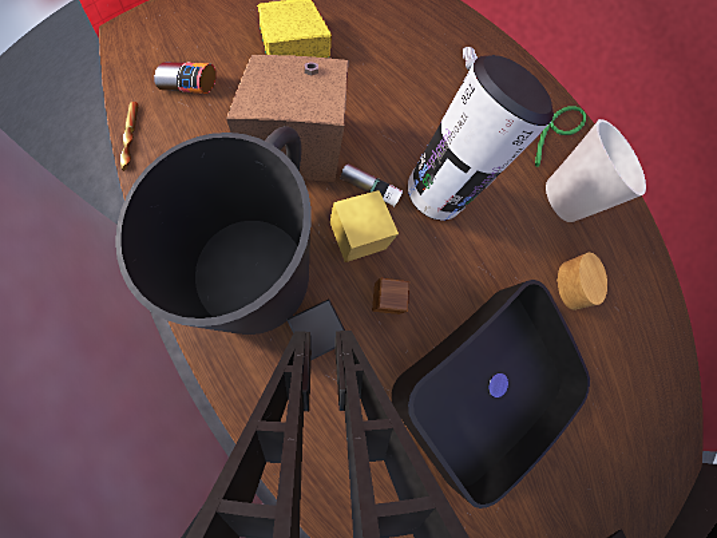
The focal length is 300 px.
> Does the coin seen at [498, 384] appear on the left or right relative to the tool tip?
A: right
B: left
A
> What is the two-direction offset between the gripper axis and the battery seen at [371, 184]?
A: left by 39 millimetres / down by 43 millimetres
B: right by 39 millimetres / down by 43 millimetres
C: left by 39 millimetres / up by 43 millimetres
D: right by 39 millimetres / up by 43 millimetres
D
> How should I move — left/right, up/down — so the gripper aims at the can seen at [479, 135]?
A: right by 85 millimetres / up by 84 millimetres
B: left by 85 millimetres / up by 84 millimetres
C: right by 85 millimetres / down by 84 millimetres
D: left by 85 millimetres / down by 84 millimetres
A
